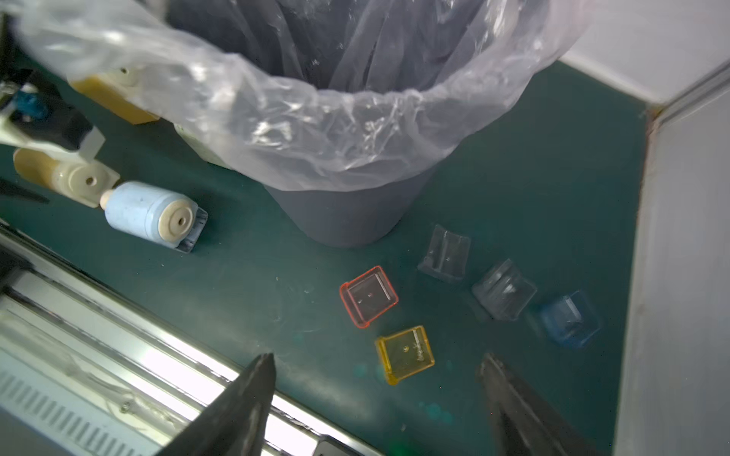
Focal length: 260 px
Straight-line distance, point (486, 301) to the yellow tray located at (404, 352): 132 millimetres.
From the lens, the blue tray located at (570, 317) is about 373 millimetres away.
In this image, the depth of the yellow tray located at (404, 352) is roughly 334 millimetres.
